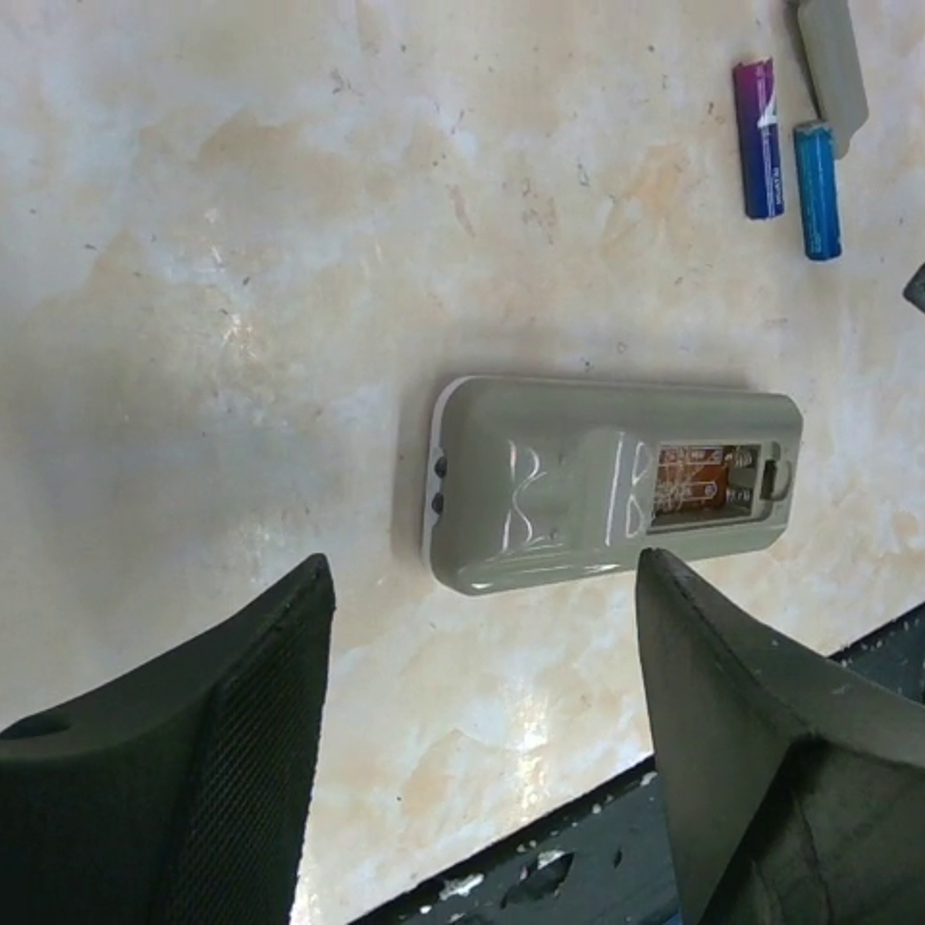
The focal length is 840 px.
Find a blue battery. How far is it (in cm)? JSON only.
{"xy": [816, 143], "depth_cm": 25.3}
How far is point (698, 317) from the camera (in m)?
0.245
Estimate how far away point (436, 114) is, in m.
0.177
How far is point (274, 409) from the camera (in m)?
0.166
